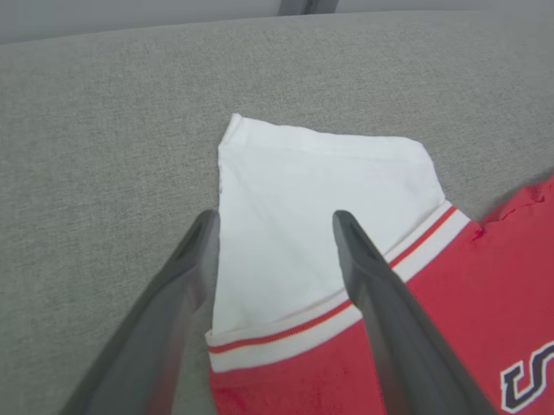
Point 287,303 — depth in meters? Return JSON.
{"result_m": 0.155}
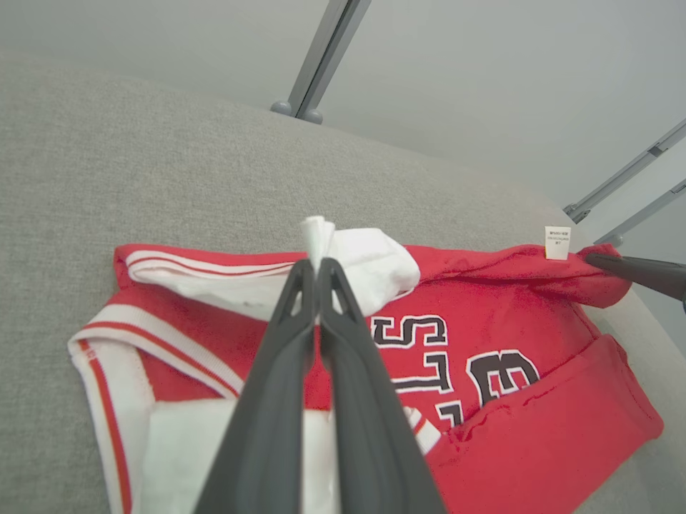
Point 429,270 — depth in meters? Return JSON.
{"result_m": 0.277}
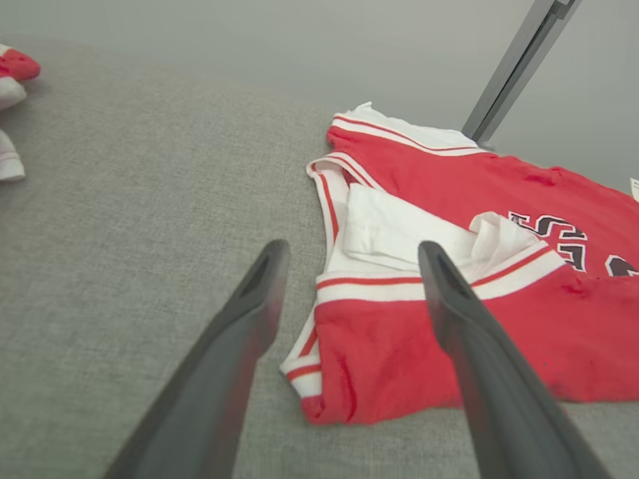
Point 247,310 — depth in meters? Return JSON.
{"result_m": 0.081}
